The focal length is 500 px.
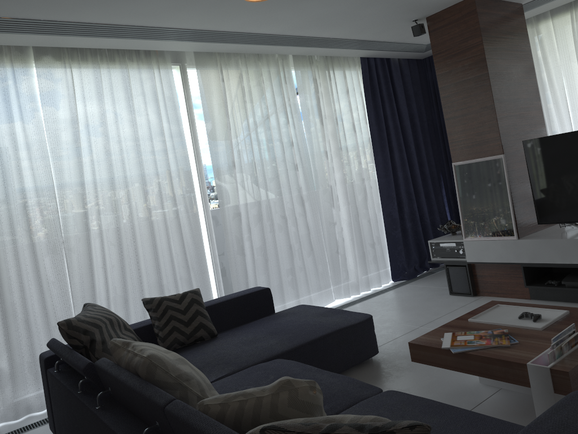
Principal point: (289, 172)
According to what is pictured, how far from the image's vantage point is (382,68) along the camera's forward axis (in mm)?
5885

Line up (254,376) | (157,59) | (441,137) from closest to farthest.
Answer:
(254,376)
(157,59)
(441,137)

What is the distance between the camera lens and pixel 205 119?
174 inches

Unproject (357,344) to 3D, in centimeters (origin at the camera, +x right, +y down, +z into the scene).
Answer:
(44, 111, 323)

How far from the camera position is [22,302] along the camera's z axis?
135 inches

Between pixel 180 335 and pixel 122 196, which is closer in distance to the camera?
pixel 180 335

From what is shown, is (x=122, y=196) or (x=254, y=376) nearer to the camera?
(x=254, y=376)

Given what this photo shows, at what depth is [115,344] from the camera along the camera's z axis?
219 centimetres

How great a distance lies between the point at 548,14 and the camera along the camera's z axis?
5.15 m

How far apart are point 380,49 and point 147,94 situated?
260cm

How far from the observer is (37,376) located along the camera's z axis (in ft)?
11.2

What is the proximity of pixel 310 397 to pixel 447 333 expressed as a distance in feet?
4.35

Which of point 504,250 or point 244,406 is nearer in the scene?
point 244,406

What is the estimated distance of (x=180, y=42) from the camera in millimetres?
4061

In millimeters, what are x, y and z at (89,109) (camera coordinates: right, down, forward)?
(-1570, -496, 3923)

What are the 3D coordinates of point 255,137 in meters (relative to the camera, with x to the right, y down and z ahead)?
(-0.32, -0.33, 4.72)

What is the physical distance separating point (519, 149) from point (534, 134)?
1.03 feet

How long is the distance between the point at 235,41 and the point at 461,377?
3.06 meters

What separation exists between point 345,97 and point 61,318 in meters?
3.47

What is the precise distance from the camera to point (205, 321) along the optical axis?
10.9 ft

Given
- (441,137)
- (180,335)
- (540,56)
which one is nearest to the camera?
(180,335)

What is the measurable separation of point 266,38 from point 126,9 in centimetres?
139

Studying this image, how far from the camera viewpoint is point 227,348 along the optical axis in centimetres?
299
